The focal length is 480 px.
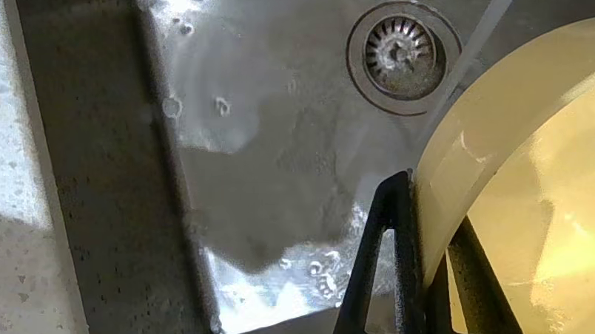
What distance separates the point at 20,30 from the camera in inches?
10.14

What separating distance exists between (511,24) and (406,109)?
14.0 centimetres

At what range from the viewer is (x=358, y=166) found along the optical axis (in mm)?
463

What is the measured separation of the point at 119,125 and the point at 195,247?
138mm

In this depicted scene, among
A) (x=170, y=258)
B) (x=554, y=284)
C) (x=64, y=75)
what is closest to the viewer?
(x=554, y=284)

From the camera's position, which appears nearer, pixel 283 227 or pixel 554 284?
pixel 554 284

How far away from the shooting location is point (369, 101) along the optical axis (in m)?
0.478

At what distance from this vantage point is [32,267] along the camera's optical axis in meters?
0.225

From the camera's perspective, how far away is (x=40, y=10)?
28.6 centimetres

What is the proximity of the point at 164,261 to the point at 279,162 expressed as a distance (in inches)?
5.68

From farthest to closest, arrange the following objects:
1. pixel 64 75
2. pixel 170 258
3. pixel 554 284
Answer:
pixel 170 258 → pixel 64 75 → pixel 554 284

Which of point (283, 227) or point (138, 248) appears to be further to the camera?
point (283, 227)

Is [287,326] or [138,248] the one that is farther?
[287,326]

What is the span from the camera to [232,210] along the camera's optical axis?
456 mm

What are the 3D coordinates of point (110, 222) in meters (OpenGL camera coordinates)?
(-0.108, -0.033, -0.298)

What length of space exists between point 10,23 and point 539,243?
0.835 ft

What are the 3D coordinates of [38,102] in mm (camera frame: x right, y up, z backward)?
(-123, 30, -254)

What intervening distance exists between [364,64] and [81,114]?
275 millimetres

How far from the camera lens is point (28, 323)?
0.725ft

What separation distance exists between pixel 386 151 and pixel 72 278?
1.005ft

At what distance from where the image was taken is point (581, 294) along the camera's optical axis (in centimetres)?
15.7

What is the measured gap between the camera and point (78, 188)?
10.66 inches

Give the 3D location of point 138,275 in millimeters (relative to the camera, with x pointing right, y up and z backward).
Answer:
(-100, -70, -317)
